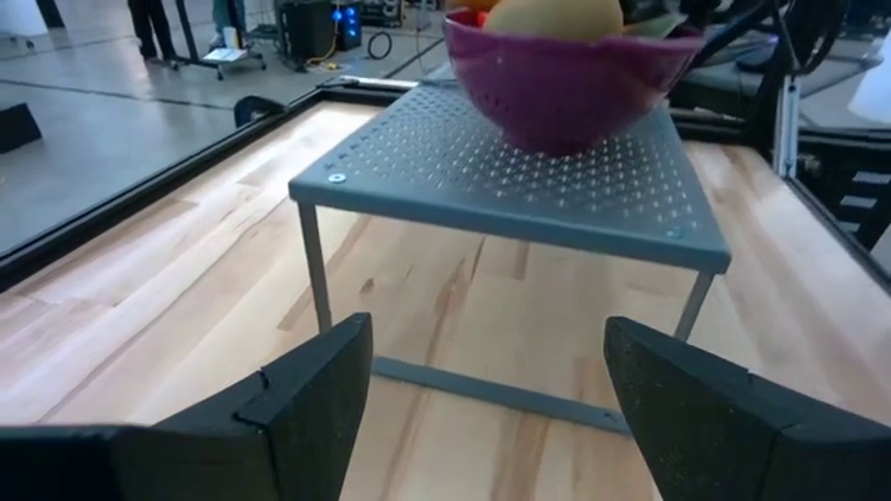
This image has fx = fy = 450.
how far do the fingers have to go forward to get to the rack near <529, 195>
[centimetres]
14.6 centimetres.

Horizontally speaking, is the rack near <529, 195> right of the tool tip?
Yes.

